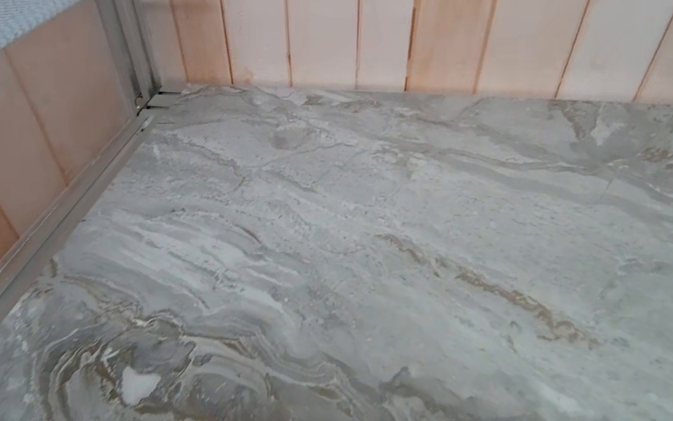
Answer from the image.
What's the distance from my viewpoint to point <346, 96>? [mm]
About 421 millimeters.
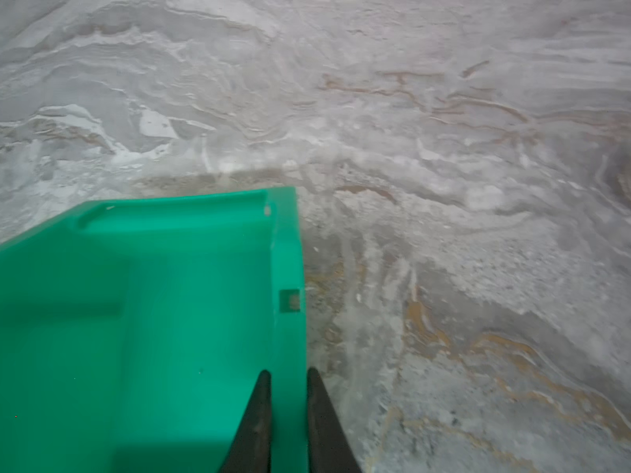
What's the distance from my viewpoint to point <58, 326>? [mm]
About 117 millimeters.
